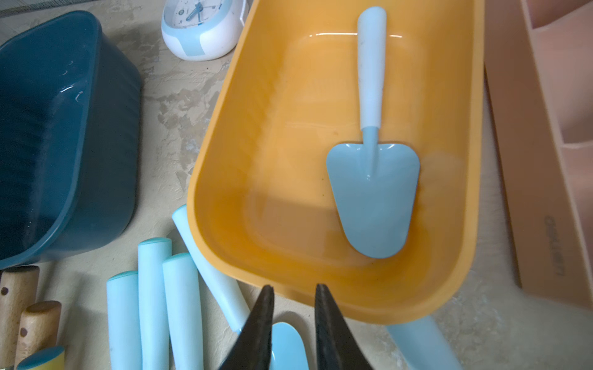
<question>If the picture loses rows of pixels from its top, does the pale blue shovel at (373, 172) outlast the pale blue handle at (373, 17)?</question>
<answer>Yes</answer>
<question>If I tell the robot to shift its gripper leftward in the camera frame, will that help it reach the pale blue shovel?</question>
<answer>No</answer>
